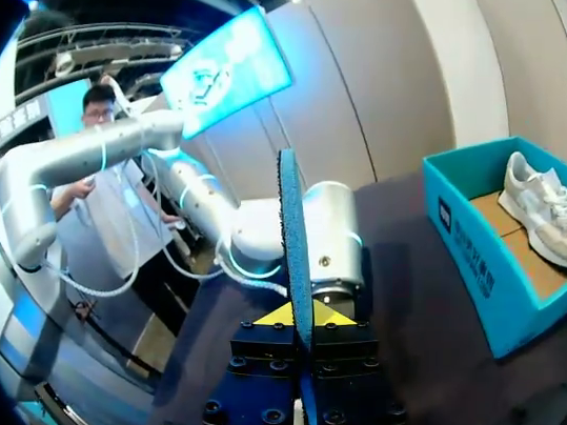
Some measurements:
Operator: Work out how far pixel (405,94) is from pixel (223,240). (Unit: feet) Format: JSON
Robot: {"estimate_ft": 4.6}
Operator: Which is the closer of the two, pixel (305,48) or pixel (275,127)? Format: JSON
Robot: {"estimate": "pixel (305,48)"}
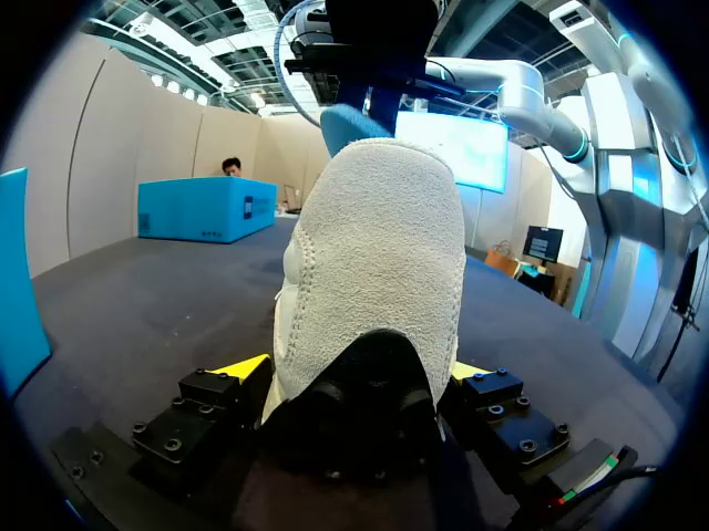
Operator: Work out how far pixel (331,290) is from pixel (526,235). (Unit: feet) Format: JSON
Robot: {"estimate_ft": 9.8}
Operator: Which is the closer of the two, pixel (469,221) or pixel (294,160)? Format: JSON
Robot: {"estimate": "pixel (469,221)"}
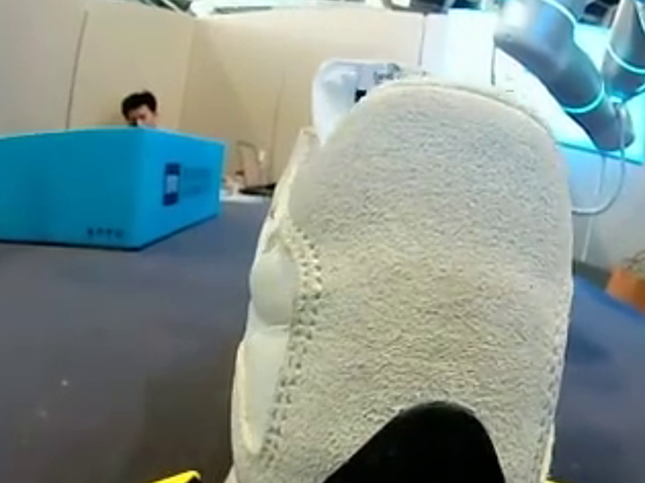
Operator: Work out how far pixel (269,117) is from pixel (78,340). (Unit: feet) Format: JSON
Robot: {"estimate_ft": 8.0}
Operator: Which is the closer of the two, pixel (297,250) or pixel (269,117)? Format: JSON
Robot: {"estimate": "pixel (297,250)"}
